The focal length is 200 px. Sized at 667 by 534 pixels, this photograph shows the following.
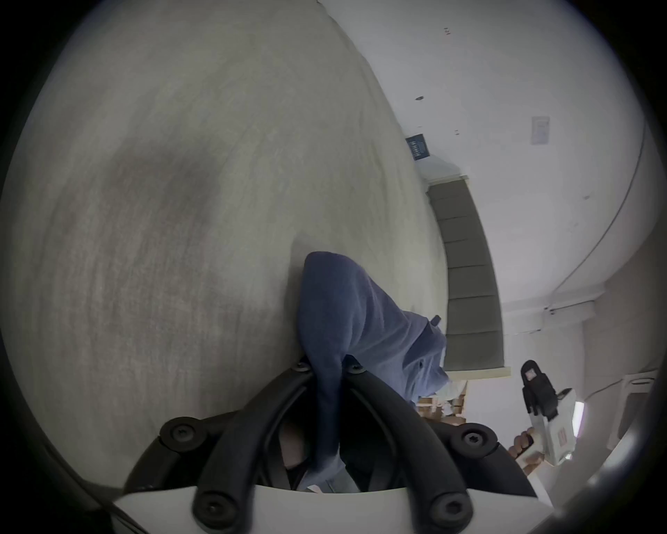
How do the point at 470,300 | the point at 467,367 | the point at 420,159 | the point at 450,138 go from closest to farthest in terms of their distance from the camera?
the point at 467,367, the point at 470,300, the point at 450,138, the point at 420,159

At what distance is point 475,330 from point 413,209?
0.61 meters

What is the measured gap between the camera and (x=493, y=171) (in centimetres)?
96.6

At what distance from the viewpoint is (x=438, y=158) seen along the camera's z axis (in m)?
1.03

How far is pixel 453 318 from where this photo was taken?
75.3 centimetres

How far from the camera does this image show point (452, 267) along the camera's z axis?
854mm

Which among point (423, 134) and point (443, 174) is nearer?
point (423, 134)

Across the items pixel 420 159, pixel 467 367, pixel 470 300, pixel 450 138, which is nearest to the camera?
pixel 467 367

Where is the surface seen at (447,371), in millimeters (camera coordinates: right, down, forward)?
(481, 436, 675)

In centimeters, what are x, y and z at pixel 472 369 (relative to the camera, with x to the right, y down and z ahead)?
(57.6, 42.1, 62.0)

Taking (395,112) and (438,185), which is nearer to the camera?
(395,112)

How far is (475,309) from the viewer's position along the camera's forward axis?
2.353ft

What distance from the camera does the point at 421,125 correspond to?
85.5 centimetres

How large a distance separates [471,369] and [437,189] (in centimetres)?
104.5

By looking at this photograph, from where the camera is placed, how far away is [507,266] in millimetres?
1995

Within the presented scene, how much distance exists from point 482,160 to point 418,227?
3.416 ft

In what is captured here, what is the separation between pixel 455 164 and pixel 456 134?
0.759 feet

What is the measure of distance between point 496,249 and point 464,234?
1.45 m

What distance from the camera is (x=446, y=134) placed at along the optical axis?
85.9cm

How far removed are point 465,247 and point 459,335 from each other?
0.44 metres

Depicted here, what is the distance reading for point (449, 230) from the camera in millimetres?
940

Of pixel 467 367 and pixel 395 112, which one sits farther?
pixel 395 112

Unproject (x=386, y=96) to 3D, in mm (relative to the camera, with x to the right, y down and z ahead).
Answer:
(269, -878, 741)
